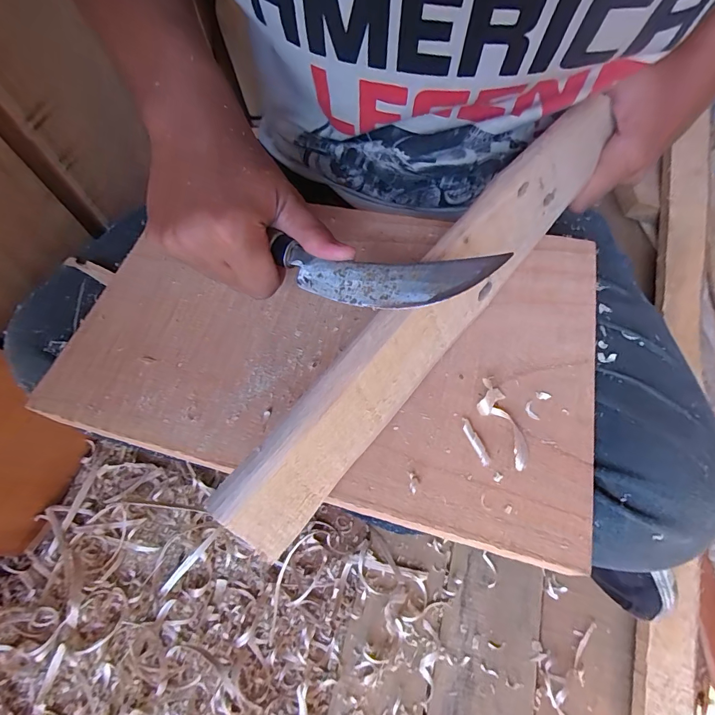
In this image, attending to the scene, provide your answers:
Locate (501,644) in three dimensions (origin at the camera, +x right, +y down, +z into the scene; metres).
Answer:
(0.136, 0.270, 0.377)

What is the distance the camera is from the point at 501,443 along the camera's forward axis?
215mm

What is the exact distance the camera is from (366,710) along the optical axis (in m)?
0.358

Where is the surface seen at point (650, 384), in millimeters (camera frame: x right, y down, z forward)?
(176, 16, 240)

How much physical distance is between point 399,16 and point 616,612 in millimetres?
509

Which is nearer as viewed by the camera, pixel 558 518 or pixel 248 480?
pixel 248 480

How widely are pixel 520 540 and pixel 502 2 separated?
261 millimetres

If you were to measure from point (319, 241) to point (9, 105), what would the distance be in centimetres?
30.2

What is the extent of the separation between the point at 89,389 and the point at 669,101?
1.395 ft

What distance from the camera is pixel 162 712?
361 millimetres

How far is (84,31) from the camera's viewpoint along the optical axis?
35.0cm

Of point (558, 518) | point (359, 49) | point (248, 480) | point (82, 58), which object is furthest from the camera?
point (82, 58)

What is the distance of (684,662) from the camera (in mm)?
338

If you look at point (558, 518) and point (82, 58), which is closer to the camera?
point (558, 518)

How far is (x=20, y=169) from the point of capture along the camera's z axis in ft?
1.098

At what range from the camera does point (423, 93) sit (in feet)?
0.800

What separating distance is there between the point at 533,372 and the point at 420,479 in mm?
91

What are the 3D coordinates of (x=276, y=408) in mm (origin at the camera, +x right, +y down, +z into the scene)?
(-48, 30, 235)

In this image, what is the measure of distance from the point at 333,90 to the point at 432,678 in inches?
19.13

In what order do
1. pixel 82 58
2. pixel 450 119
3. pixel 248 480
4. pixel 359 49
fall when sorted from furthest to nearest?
pixel 82 58, pixel 450 119, pixel 359 49, pixel 248 480

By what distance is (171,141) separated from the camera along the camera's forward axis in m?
0.226

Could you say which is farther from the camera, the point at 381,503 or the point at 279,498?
the point at 381,503

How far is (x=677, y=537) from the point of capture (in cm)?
20.7
